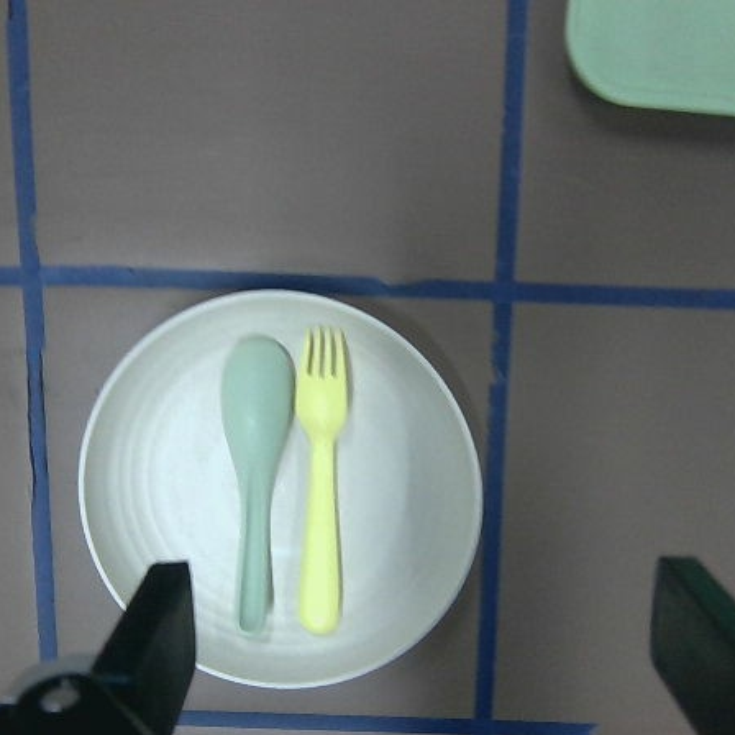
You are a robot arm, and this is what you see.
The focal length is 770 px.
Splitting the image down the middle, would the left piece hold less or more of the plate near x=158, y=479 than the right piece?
more
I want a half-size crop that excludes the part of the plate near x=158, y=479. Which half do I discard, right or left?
left
